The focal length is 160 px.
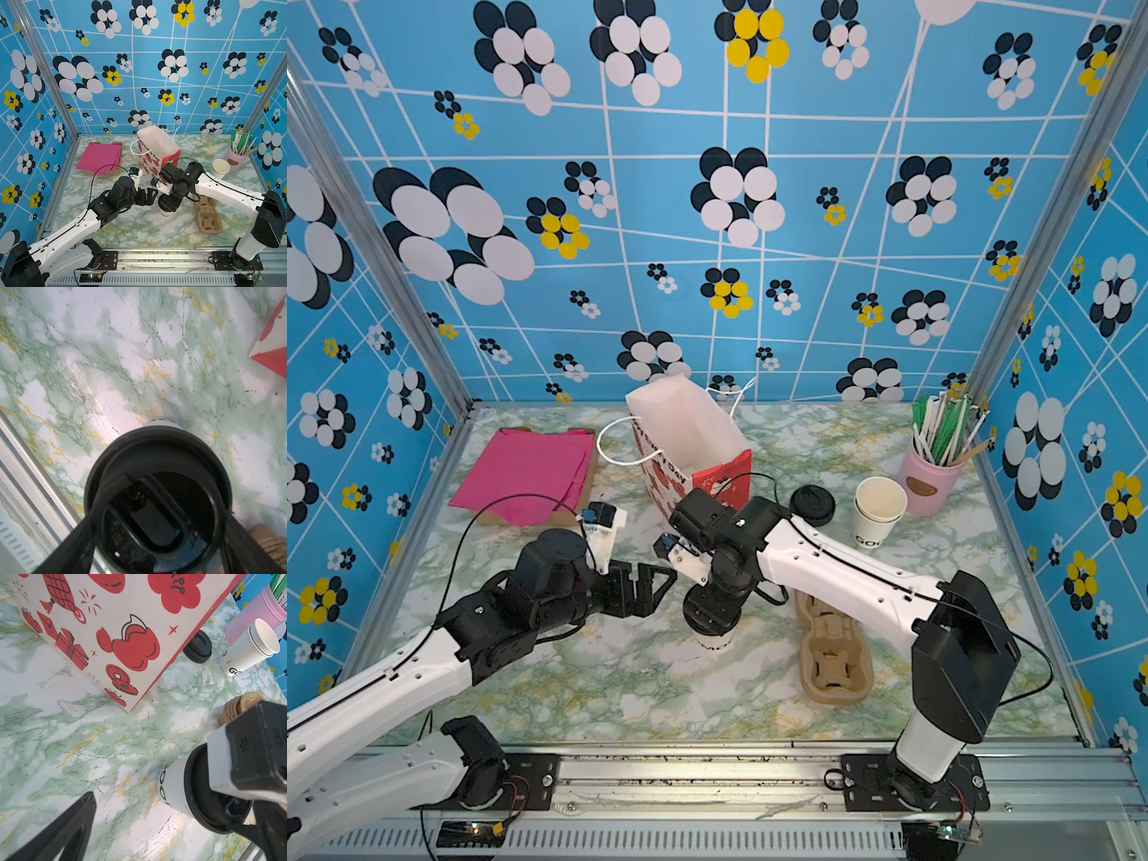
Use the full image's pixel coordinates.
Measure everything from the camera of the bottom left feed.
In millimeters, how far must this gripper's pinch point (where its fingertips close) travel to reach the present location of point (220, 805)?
80

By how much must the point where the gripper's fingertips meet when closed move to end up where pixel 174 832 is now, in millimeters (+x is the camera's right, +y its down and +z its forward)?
(33, 121, 158)

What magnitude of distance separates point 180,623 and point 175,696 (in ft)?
0.706

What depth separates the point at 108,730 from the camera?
267mm

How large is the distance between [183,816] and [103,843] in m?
0.120

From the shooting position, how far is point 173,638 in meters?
0.135

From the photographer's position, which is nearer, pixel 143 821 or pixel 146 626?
pixel 146 626

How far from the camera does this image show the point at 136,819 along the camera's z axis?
9.56 inches

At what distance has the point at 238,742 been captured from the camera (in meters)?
0.065

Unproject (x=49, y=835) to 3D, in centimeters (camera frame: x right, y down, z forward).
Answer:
(-3.5, 4.2, 7.3)

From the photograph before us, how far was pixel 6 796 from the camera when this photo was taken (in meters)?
0.213

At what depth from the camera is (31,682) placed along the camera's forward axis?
0.253 metres

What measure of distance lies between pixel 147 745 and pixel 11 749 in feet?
0.558

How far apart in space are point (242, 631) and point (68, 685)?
0.477 metres

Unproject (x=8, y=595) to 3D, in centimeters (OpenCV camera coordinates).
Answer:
(-20.2, -17.6, 27.8)

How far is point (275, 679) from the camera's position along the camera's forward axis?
1.692 ft

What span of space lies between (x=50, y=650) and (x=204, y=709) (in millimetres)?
302

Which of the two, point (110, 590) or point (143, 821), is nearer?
point (110, 590)

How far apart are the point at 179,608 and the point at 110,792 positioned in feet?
0.747

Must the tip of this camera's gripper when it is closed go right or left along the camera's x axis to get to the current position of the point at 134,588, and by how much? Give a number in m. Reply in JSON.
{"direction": "left", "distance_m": 0.024}

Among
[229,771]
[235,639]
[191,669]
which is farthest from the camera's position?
[235,639]

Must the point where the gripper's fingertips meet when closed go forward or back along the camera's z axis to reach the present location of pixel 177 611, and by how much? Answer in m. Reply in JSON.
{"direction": "forward", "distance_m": 0.020}

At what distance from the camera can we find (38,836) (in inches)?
2.86

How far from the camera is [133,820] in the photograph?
241 millimetres

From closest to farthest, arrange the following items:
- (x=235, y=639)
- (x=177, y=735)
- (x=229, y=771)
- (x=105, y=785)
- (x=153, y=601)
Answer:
(x=229, y=771) < (x=153, y=601) < (x=105, y=785) < (x=177, y=735) < (x=235, y=639)

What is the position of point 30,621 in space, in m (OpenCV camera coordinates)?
(-0.156, -0.127, 0.254)
